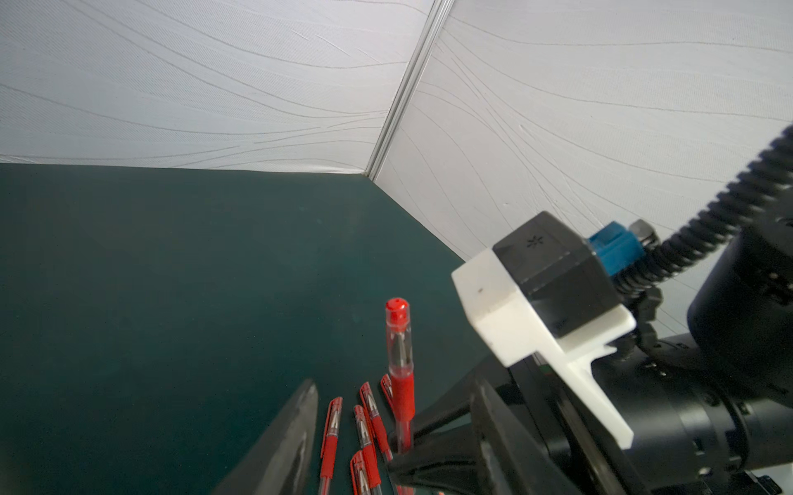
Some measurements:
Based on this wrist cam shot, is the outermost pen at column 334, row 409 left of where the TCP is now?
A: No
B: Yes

B

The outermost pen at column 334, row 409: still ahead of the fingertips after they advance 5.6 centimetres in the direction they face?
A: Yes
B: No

A

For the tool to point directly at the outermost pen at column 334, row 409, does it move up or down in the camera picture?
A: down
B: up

A

